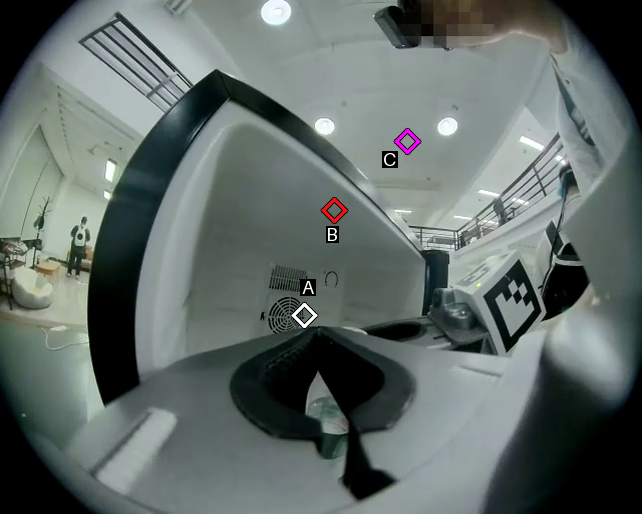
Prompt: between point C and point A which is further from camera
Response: Point C

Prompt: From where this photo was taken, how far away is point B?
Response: 14 cm

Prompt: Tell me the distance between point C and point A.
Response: 611 cm

